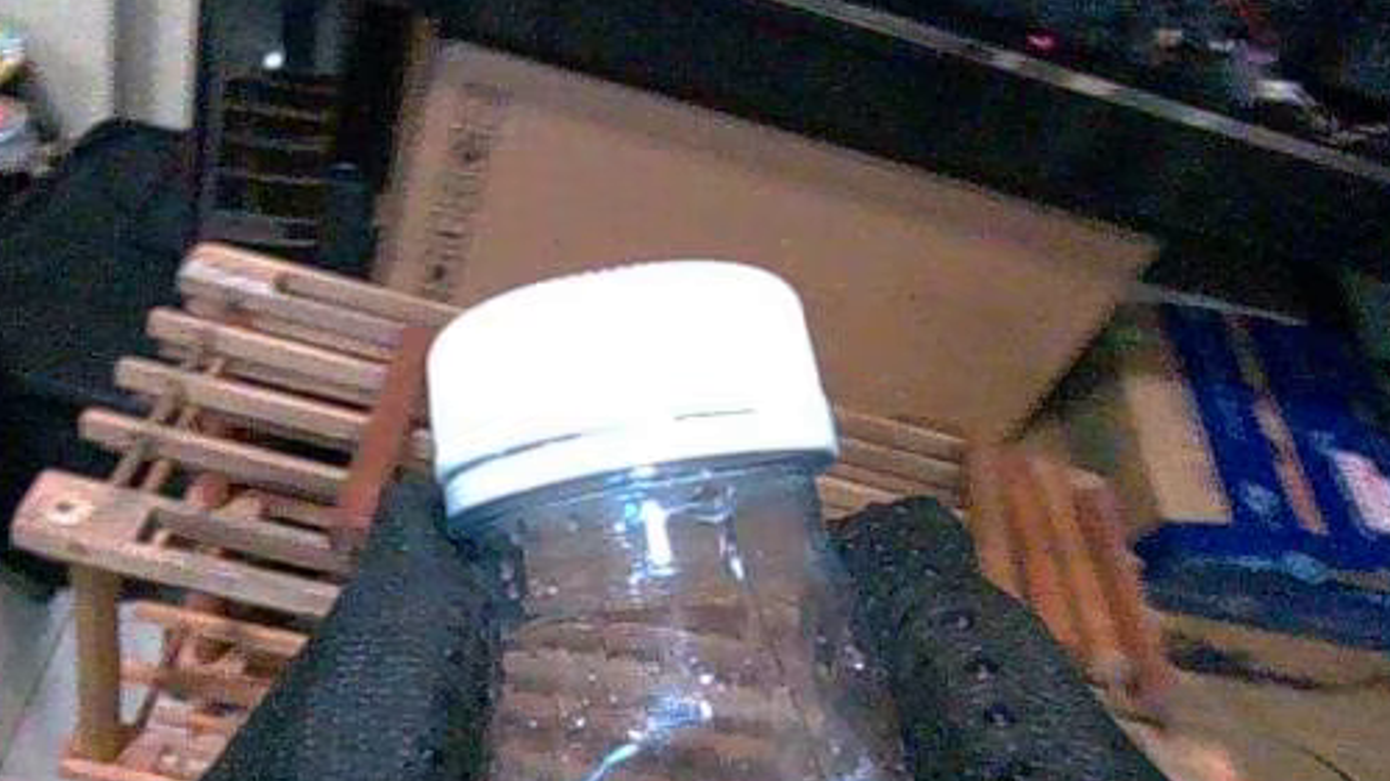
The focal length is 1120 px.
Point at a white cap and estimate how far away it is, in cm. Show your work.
Pixel: (665, 362)
Edge pixels: (433, 405), (812, 350)
Size in the image = √((812 - 433)² + (405 - 350)²) = 383 px
Physical size ≈ 2.9 cm
Depth = focal length · physical size / size in the image = 1120 · 2.9 / 383 = 8.5 cm
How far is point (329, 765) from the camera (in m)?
0.062
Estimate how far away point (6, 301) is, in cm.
91.5
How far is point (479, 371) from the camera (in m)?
0.082
